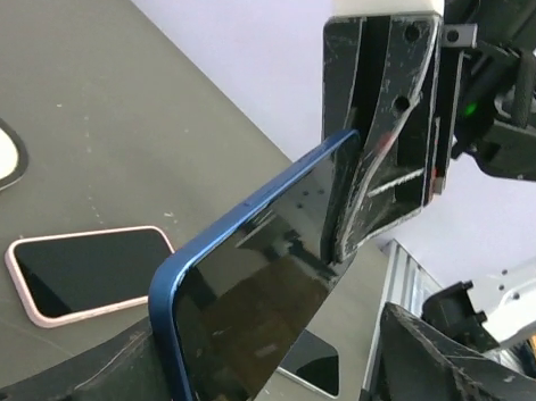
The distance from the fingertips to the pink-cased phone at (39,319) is 0.251 m.
